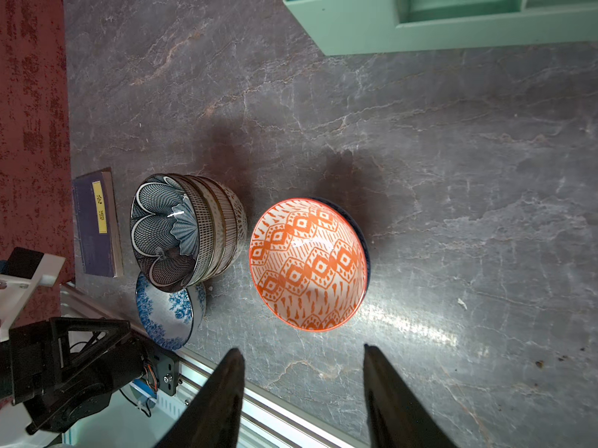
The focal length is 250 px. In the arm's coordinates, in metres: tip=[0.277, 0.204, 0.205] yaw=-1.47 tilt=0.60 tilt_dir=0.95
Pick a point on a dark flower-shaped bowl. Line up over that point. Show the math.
Dark flower-shaped bowl: pixel (162, 232)
Going straight down, the gripper lands at: (370, 276)
Error right in the picture: about -0.242 m
Error up in the picture: about 0.018 m
Picture right, in the arm's axes = (cos(yaw), sin(yaw)) = (cos(-1.47), sin(-1.47)) = (0.101, -0.995)
Picture up, in the arm's axes = (-sin(yaw), cos(yaw)) = (0.995, 0.101)
Move = error right * picture right + error up * picture up = -0.242 * (0.101, -0.995) + 0.018 * (0.995, 0.101) = (-0.007, 0.243) m
Target = tip + move = (0.277, 0.204) + (-0.007, 0.243) = (0.270, 0.447) m
Length of the move = sqrt((-0.007)^2 + 0.243^2) = 0.243 m
Lined up before the move (within 0.02 m)? 0.243 >= 0.02, so no
